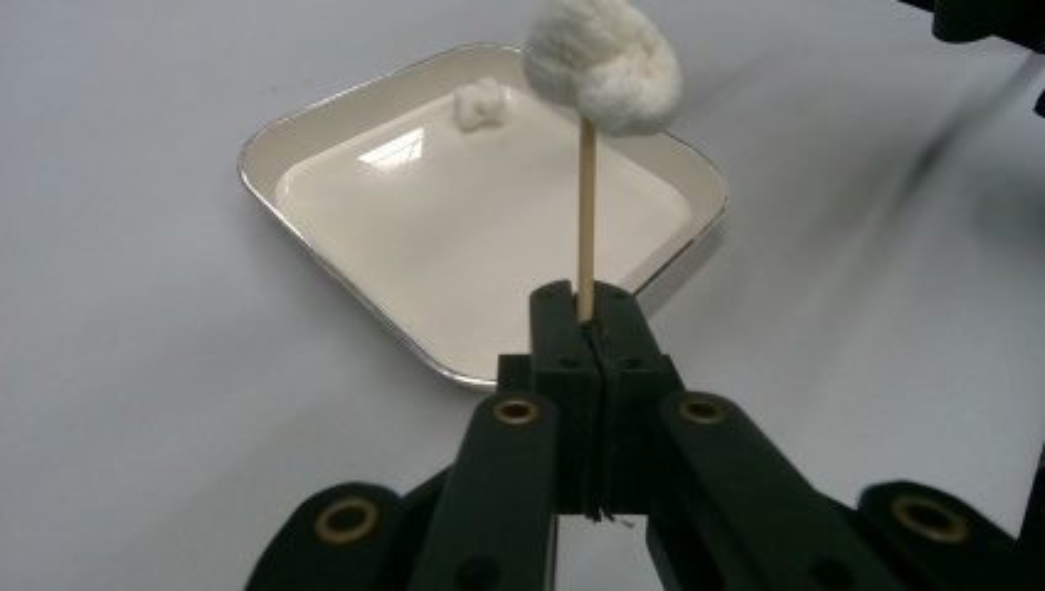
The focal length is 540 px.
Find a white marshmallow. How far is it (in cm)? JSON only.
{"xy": [481, 102], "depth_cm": 24.0}
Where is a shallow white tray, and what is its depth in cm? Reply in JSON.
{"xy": [425, 205], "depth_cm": 21.5}
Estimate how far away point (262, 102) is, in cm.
24.6
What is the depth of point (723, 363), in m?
0.19
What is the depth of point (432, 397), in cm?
16.6
